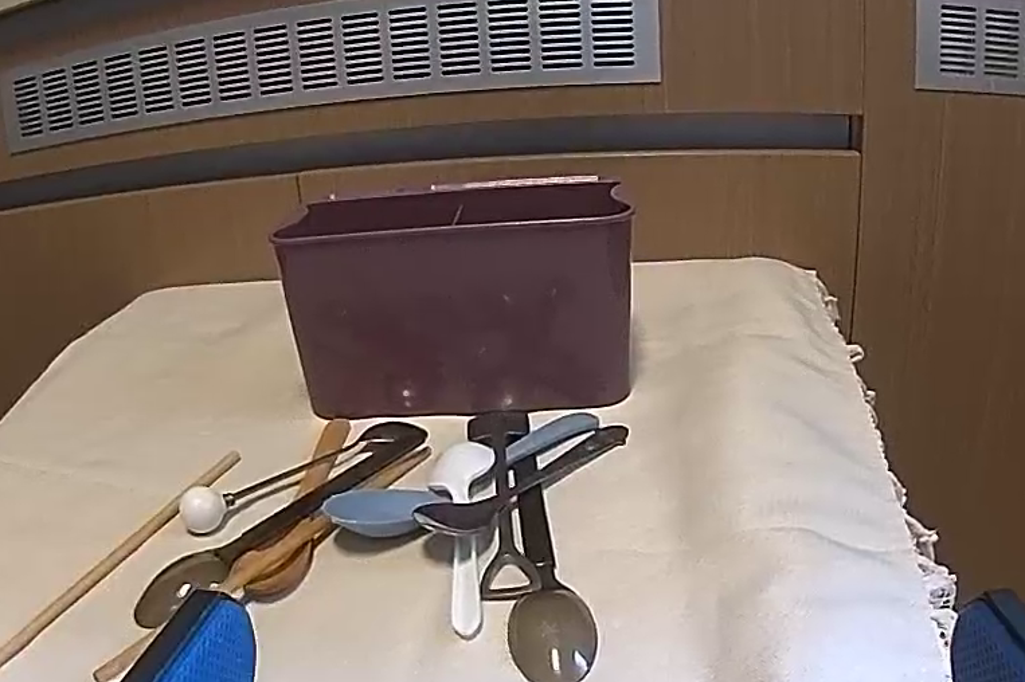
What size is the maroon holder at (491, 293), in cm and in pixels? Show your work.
True size ≈ 17.9 cm
Opposite edges: (287, 308), (629, 290)
Size in the image = √((629 − 287)² + (308 − 290)²) = 342 px
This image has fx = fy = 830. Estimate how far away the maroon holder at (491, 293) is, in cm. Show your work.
Depth = focal length × true size ÷ size in the image = 830 × 17.9 ÷ 342 = 43.4 cm
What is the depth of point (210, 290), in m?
0.637
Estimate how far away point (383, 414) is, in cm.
44.0
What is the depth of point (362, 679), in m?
0.271
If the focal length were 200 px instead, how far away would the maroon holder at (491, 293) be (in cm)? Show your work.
Depth = focal length × true size ÷ size in the image = 200 × 17.9 ÷ 342 = 10.5 cm
